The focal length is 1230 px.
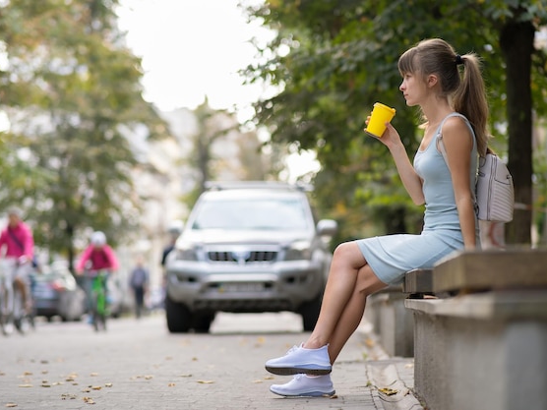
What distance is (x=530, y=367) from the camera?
3623mm

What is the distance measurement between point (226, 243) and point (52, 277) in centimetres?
1691

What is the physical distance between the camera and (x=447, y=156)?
20.0 ft

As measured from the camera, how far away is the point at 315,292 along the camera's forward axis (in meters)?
15.9

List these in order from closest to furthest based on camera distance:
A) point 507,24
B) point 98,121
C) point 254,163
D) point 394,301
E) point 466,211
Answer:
point 466,211, point 394,301, point 507,24, point 98,121, point 254,163

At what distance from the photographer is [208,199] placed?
17.7m

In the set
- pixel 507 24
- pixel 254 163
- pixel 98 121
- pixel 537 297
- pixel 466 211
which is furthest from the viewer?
pixel 254 163

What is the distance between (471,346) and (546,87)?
1084 cm

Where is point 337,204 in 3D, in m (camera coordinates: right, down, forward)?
(1.60, -0.02, 30.61)

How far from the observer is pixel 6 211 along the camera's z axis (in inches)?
1593

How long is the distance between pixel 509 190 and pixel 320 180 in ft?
50.9

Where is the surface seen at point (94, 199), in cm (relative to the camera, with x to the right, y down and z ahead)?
(-604, -20, 4164)

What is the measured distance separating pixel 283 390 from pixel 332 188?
18.7 m

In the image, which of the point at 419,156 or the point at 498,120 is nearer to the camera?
the point at 419,156

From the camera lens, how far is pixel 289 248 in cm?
1603

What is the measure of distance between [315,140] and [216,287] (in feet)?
7.73

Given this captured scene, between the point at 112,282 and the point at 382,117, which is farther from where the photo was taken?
the point at 112,282

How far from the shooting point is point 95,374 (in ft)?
30.8

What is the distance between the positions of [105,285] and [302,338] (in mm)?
8221

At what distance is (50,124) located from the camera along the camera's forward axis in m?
42.9

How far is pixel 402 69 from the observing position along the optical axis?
6.44 metres

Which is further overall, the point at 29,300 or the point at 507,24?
the point at 29,300

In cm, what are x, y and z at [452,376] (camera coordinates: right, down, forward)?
(71, 68, 490)
